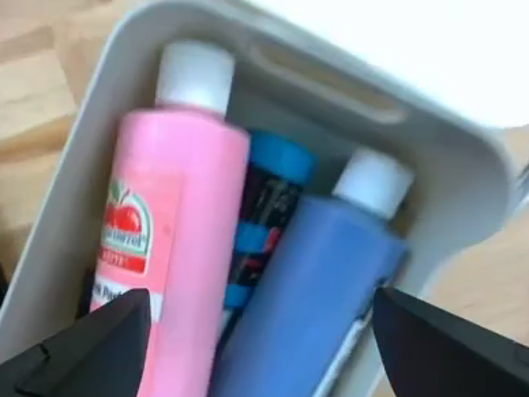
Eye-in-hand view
> If the picture were gradually cropped from its left side, which of the pink bottle at 167,239 or the darker bottle at 265,203 would survive longer? Return JSON.
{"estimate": "the darker bottle"}
> In a copy of this image mirrored top-to-bottom, is the blue-and-white tube at 310,319 to the right or left of the pink bottle at 167,239? Return JSON.
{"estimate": "right"}
> Which of the pink bottle at 167,239 or the blue-and-white tube at 310,319 would a wiper moving downward from the image's top border reach sooner? Return JSON.
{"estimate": "the pink bottle"}
